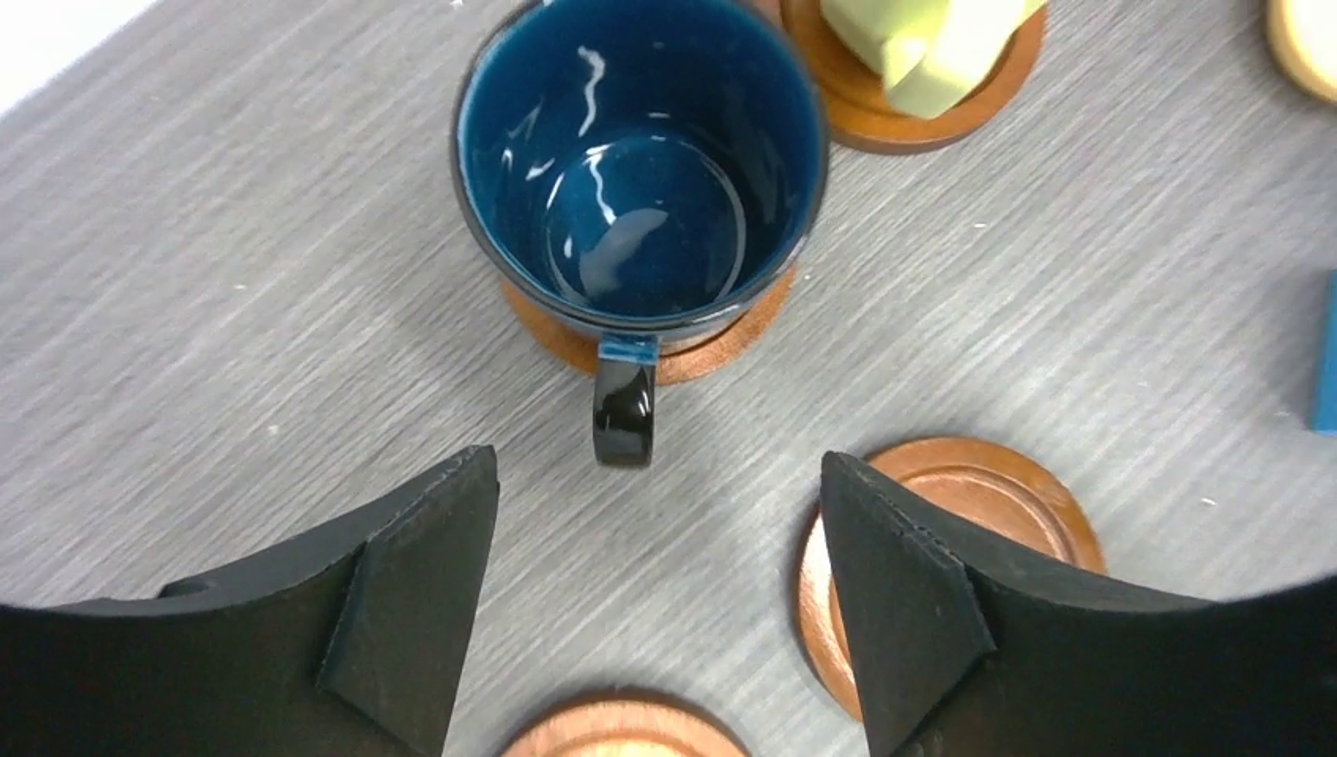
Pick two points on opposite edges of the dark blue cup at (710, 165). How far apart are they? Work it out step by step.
Real size ≈ 8.6 cm
Opposite edges: (508, 277), (820, 105)
Apparent size = √((820 − 508)² + (277 − 105)²) = 356 px
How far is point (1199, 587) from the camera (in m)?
0.249
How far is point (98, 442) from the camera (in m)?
0.242
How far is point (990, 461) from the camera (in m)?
0.240
